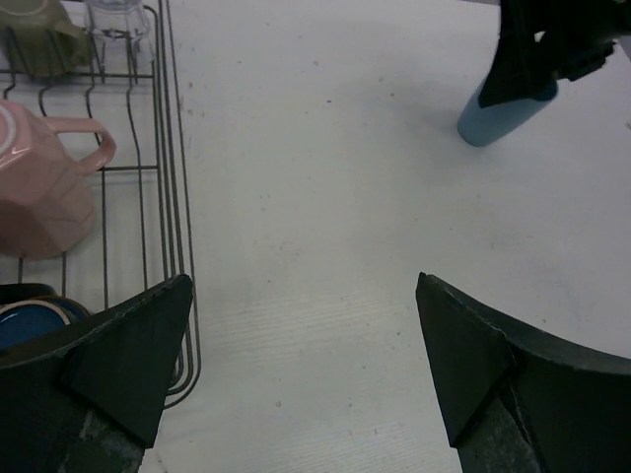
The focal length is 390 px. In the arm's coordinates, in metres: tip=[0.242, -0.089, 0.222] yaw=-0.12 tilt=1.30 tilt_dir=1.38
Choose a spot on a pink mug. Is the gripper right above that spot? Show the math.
Pink mug: pixel (46, 206)
Spot straight below the gripper: (246, 371)
Error right in the picture ≈ -0.148 m
Error up in the picture ≈ 0.087 m
Picture right, in the arm's axes = (cos(yaw), sin(yaw)) = (cos(-0.12), sin(-0.12)) = (0.993, -0.120)
Picture up, in the arm's axes = (-sin(yaw), cos(yaw)) = (0.120, 0.993)
Move = error right · picture right + error up · picture up = -0.148 · (0.993, -0.120) + 0.087 · (0.120, 0.993) = (-0.137, 0.104) m
Target = tip + move = (0.242, -0.089) + (-0.137, 0.104) = (0.105, 0.015) m
Length of the move = √((-0.137)² + 0.104²) = 0.172 m
Lined up (within 0.02 m)? 0.172 ≥ 0.02, so no
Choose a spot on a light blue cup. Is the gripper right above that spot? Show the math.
Light blue cup: pixel (483, 127)
Spot straight below the gripper: (246, 371)
Error right in the picture ≈ 0.260 m
Error up in the picture ≈ 0.291 m
Picture right, in the arm's axes = (cos(yaw), sin(yaw)) = (cos(-0.12), sin(-0.12)) = (0.993, -0.120)
Picture up, in the arm's axes = (-sin(yaw), cos(yaw)) = (0.120, 0.993)
Move = error right · picture right + error up · picture up = 0.260 · (0.993, -0.120) + 0.291 · (0.120, 0.993) = (0.293, 0.258) m
Target = tip + move = (0.242, -0.089) + (0.293, 0.258) = (0.535, 0.169) m
Length of the move = √(0.293² + 0.258²) = 0.390 m
Lined up (within 0.02 m)? 0.390 ≥ 0.02, so no
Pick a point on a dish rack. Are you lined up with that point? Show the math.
Dish rack: pixel (139, 245)
Spot straight below the gripper: (246, 371)
Error right in the picture ≈ -0.106 m
Error up in the picture ≈ 0.104 m
Picture right, in the arm's axes = (cos(yaw), sin(yaw)) = (cos(-0.12), sin(-0.12)) = (0.993, -0.120)
Picture up, in the arm's axes = (-sin(yaw), cos(yaw)) = (0.120, 0.993)
Move = error right · picture right + error up · picture up = -0.106 · (0.993, -0.120) + 0.104 · (0.120, 0.993) = (-0.093, 0.116) m
Target = tip + move = (0.242, -0.089) + (-0.093, 0.116) = (0.149, 0.027) m
Length of the move = √((-0.093)² + 0.116²) = 0.149 m
Lined up (within 0.02 m)? 0.149 ≥ 0.02, so no
